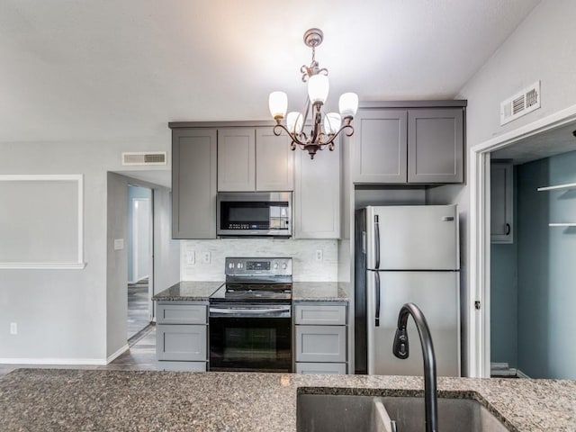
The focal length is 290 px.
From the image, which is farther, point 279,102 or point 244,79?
point 244,79

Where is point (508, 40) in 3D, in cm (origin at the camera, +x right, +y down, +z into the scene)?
(128, -102, 167)

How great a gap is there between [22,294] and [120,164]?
71.5 inches

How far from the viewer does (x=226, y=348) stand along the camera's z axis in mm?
2340

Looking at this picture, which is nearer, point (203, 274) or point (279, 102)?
point (279, 102)

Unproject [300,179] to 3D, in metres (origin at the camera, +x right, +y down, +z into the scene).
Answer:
(0.11, -0.33, 2.62)

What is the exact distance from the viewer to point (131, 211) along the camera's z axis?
6.20 metres

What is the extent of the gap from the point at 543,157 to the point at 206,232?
123 inches

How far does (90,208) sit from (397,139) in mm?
3229

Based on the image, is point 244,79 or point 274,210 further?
point 274,210

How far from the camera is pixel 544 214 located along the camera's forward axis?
2621 millimetres

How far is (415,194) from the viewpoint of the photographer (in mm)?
2850

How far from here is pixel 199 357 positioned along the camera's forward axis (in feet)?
7.72

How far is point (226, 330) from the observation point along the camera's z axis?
2348mm

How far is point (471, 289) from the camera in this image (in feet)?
6.98

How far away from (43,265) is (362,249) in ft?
11.1

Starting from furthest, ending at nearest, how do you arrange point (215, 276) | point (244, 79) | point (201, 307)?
point (215, 276) > point (201, 307) > point (244, 79)

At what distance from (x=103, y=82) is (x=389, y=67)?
6.37 feet

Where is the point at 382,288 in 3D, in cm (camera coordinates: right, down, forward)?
(72, 55, 221)

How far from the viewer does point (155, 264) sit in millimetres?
4480

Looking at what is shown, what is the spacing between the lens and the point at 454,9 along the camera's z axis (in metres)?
1.40

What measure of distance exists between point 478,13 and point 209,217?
2.31 meters

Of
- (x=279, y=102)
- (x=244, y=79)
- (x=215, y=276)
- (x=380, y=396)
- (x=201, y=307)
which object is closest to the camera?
(x=380, y=396)
